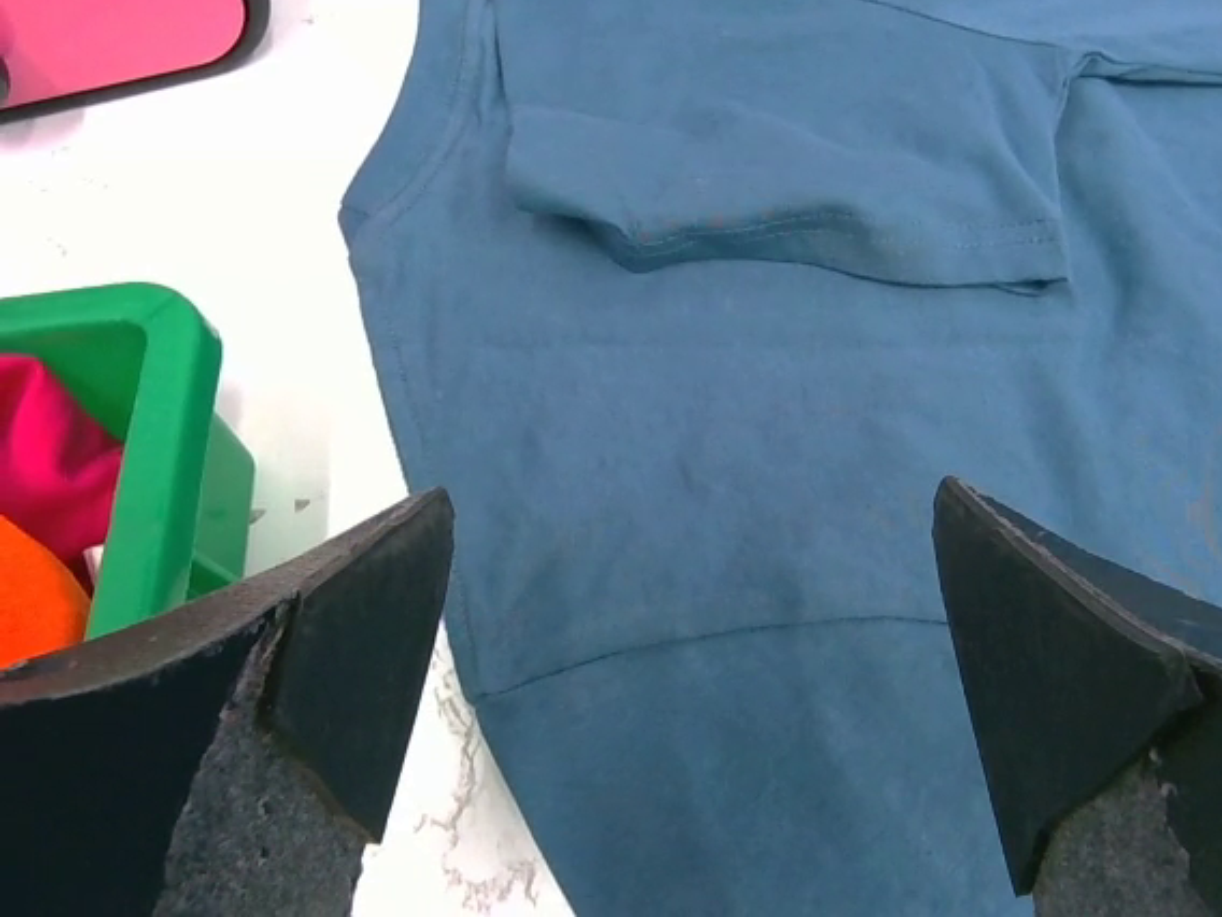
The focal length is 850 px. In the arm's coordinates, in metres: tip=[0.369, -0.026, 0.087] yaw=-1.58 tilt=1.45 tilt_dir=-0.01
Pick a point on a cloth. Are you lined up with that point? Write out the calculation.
Cloth: at (59, 463)
Spot straight below the gripper: (700, 634)
Offset right in the picture ≈ -0.144 m
Offset up in the picture ≈ 0.027 m
Picture right, in the arm's axes = (cos(yaw), sin(yaw)) = (cos(-1.58), sin(-1.58)) = (-0.009, -1.000)
Picture up, in the arm's axes = (-sin(yaw), cos(yaw)) = (1.000, -0.009)
Move = offset right × picture right + offset up × picture up = -0.144 × (-0.009, -1.000) + 0.027 × (1.000, -0.009) = (0.028, 0.144) m
Target = tip + move = (0.369, -0.026) + (0.028, 0.144) = (0.397, 0.118) m
Length of the move = √(0.028² + 0.144²) = 0.147 m
Lined up (within 0.02 m)? 0.147 ≥ 0.02, so no
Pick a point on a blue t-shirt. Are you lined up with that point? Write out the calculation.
Blue t-shirt: at (982, 179)
Spot straight below the gripper: (700, 634)
Offset right in the picture ≈ 0.092 m
Offset up in the picture ≈ 0.140 m
Picture right, in the arm's axes = (cos(yaw), sin(yaw)) = (cos(-1.58), sin(-1.58)) = (-0.009, -1.000)
Picture up, in the arm's axes = (-sin(yaw), cos(yaw)) = (1.000, -0.009)
Move = offset right × picture right + offset up × picture up = 0.092 × (-0.009, -1.000) + 0.140 × (1.000, -0.009) = (0.139, -0.093) m
Target = tip + move = (0.369, -0.026) + (0.139, -0.093) = (0.508, -0.119) m
Length of the move = √(0.139² + (-0.093)²) = 0.167 m
Lined up (within 0.02 m)? 0.167 ≥ 0.02, so no
